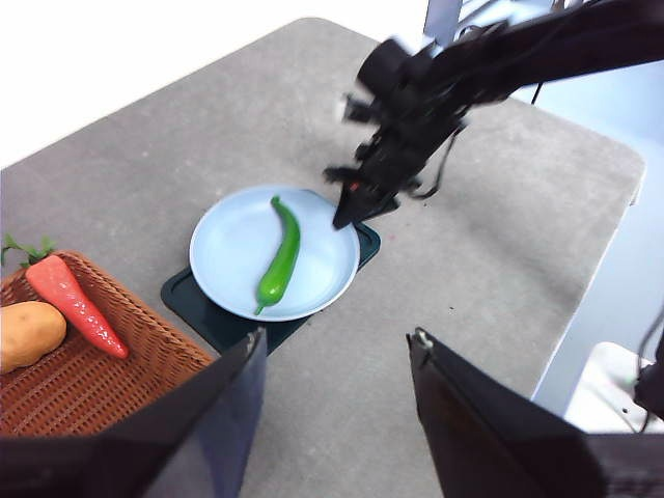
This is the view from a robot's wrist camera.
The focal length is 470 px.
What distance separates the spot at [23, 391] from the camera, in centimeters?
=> about 48.4 cm
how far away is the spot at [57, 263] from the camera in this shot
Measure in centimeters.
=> about 51.5 cm
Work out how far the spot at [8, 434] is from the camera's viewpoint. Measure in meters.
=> about 0.456 m
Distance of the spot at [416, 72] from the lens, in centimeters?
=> about 46.9 cm
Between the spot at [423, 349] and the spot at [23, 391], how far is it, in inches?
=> about 20.5 in
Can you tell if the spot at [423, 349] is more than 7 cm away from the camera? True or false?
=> true
